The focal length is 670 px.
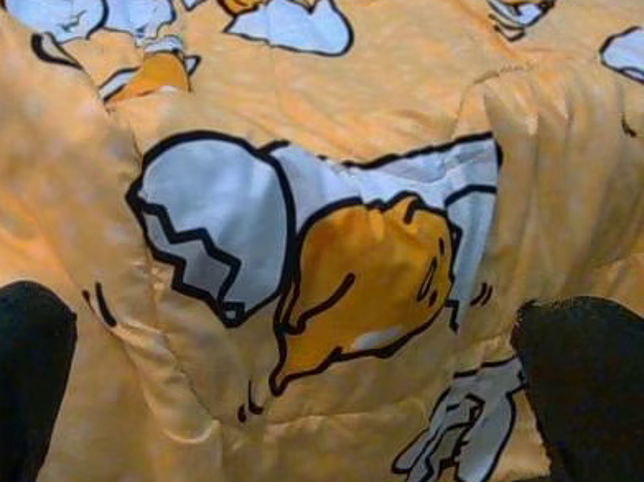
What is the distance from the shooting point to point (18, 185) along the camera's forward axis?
344 mm

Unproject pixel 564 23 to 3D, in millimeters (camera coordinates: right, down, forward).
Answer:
(230, -208, 677)

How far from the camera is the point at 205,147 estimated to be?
35.0 centimetres

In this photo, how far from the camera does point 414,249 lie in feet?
1.409

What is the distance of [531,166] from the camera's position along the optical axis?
1.743 feet

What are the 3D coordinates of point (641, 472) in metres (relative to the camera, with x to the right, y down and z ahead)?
(0.034, 0.025, 0.076)

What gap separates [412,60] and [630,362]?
1.766ft

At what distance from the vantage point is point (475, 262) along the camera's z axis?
0.494 m

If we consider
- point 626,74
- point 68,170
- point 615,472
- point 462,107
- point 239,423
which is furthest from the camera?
point 626,74

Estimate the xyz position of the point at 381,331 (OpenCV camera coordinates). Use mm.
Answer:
(37, 59, 437)

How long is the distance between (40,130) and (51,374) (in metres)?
0.271

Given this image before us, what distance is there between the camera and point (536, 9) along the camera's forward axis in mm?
699

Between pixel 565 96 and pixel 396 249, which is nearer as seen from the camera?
pixel 396 249

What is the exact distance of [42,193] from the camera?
33.9cm

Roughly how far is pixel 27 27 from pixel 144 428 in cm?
22.7

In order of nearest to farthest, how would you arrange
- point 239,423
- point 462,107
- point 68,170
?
point 68,170 → point 239,423 → point 462,107

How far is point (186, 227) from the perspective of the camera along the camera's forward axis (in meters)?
0.341

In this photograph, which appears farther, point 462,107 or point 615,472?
point 462,107

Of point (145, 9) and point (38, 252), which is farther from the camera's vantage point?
point (145, 9)

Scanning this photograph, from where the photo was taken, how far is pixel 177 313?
0.348 metres

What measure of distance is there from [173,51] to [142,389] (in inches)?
11.49

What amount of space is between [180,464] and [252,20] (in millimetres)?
423

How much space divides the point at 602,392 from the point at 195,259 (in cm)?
28.1
